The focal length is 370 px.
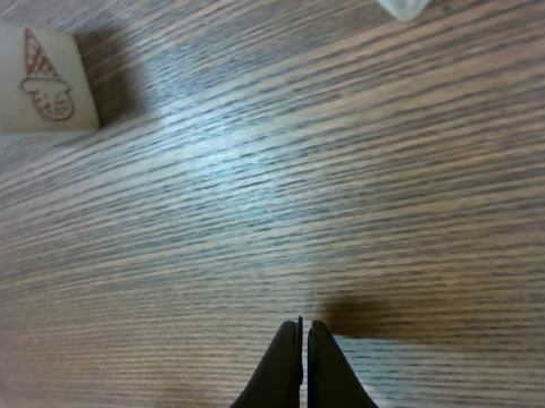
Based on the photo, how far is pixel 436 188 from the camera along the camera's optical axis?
0.264 ft

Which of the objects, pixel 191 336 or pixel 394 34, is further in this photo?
pixel 191 336

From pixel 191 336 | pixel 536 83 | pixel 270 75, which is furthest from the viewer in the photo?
pixel 191 336

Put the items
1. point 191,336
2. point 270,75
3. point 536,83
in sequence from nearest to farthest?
point 536,83 < point 270,75 < point 191,336

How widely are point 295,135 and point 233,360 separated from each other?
0.248 feet

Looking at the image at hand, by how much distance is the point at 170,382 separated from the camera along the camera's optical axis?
136 mm

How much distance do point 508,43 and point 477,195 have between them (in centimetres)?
3.1

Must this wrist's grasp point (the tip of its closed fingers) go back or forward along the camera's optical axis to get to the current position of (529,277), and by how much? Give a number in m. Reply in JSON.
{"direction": "back", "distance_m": 0.019}

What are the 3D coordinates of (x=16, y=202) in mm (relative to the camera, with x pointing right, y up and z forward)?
(-99, 1, 152)

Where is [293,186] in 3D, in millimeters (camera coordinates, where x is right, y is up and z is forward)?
(6, 5, 97)

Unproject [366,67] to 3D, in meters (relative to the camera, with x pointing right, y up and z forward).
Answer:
(0.021, 0.031, 0.082)

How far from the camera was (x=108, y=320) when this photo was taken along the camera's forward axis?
0.470ft

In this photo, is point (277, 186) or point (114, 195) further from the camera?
point (114, 195)

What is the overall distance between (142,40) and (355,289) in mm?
91

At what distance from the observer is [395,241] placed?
8.8 cm

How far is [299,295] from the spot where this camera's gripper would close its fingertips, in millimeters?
13

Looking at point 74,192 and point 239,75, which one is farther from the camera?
point 74,192

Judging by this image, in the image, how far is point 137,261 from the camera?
0.129 m

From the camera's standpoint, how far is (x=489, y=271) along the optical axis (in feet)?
0.260

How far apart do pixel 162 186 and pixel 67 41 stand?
0.052 metres

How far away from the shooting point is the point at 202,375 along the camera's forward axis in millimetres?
128

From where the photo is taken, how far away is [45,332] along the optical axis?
0.539 ft

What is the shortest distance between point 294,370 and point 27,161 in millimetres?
128

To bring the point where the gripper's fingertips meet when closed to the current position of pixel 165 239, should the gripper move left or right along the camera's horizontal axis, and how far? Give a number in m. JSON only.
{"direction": "left", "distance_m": 0.042}

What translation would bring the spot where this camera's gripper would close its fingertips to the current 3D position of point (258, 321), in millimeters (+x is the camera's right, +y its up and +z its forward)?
(-12, -1, 17)

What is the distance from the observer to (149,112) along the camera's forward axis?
4.41 inches
